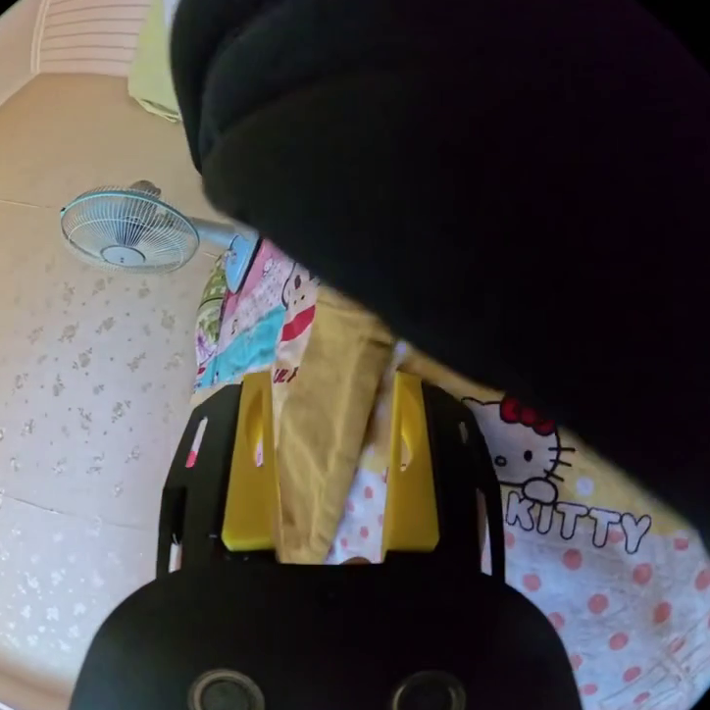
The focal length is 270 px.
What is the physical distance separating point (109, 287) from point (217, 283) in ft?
1.830

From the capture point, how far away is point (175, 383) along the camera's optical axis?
1.052 m

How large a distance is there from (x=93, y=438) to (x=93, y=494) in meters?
0.247

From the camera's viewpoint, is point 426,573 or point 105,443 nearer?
point 426,573

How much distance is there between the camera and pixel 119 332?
0.927 metres

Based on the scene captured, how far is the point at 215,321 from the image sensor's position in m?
0.927

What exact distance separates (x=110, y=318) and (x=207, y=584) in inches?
54.12

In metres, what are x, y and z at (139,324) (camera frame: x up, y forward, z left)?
(0.163, 0.992, 0.954)

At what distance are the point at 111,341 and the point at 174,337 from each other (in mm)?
293

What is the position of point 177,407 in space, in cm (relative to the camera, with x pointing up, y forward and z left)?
(-22.0, 103.9, 78.8)

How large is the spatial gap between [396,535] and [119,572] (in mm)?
1530

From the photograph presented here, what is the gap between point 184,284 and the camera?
1.155 metres

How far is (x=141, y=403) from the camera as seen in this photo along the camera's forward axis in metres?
0.943

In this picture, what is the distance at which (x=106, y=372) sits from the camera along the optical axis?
865 millimetres

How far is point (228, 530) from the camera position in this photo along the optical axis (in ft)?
0.178

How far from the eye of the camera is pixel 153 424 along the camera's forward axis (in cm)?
96.0

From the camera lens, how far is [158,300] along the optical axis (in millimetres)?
1064

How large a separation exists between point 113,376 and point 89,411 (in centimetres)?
18.6

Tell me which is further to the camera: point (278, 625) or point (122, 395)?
point (122, 395)

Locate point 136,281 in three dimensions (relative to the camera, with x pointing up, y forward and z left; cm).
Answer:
(36.9, 100.8, 100.0)
